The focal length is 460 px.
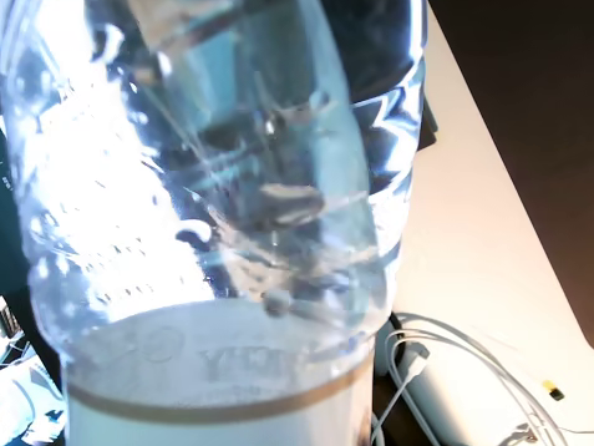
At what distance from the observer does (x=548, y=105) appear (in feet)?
0.710

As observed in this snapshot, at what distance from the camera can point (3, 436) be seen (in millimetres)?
219

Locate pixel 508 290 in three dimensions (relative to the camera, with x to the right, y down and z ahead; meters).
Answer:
(0.128, 0.042, 0.283)

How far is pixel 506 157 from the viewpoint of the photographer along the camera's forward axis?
246mm

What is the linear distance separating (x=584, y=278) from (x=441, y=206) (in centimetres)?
9.3

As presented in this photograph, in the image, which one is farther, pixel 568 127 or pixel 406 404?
pixel 406 404

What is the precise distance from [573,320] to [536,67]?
0.439 ft

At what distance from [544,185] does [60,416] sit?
0.265 meters

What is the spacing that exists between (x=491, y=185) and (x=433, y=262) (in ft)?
0.277

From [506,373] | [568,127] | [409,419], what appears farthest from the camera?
[409,419]

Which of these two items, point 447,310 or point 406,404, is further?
point 406,404

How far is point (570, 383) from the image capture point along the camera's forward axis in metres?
0.271

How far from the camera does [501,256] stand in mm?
276

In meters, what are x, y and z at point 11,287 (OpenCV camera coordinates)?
(-0.136, 0.031, 0.222)

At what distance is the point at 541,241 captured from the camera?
0.814ft

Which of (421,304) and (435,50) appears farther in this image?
(421,304)

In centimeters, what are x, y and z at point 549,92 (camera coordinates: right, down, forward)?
(10.9, -5.5, 21.4)

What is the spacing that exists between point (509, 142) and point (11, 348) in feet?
0.865

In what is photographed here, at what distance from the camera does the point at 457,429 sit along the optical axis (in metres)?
0.395

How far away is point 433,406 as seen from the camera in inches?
16.36

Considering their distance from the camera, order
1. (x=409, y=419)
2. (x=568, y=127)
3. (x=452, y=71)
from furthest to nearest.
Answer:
(x=409, y=419), (x=452, y=71), (x=568, y=127)

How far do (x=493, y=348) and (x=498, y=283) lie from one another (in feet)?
0.189

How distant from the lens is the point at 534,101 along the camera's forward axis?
8.71 inches
